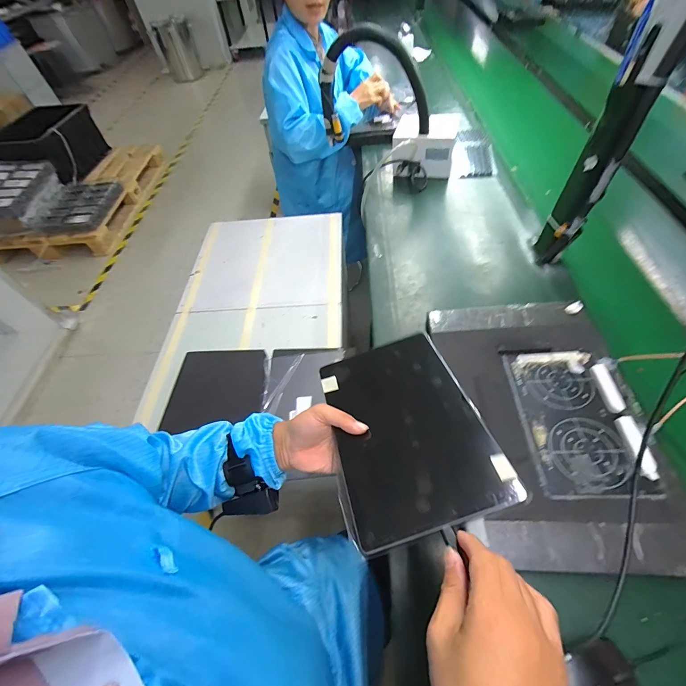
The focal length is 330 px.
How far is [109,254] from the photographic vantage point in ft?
5.616

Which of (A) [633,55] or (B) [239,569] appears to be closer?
(B) [239,569]

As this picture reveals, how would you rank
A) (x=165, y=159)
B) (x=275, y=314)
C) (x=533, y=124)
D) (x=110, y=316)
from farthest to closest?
1. (x=165, y=159)
2. (x=110, y=316)
3. (x=533, y=124)
4. (x=275, y=314)

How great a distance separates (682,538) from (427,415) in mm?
310

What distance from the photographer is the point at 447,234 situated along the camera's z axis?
2.473ft

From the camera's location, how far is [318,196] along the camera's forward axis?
1226mm

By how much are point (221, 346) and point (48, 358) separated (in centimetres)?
112.9

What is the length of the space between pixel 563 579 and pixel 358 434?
0.899 ft

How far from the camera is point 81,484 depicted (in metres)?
0.240

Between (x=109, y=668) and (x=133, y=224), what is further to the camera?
(x=133, y=224)

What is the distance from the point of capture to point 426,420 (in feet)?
1.284

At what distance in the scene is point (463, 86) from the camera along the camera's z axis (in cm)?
116.7

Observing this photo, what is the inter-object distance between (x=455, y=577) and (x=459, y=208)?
0.764 meters

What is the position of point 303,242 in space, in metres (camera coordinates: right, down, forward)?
(-0.117, -0.299, 0.974)

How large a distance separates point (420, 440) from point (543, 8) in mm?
2301

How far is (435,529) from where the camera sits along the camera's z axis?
12.08 inches

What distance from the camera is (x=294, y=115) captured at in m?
0.943

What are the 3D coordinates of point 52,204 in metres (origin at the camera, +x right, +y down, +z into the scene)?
(-1.458, -0.696, 1.647)

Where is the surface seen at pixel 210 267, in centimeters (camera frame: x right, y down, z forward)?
(-37.5, -21.5, 93.1)

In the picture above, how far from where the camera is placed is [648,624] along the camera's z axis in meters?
0.350

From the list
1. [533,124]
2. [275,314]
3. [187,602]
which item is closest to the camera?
[187,602]

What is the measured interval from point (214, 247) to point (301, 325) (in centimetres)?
41.1

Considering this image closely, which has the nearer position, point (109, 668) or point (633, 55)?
point (109, 668)
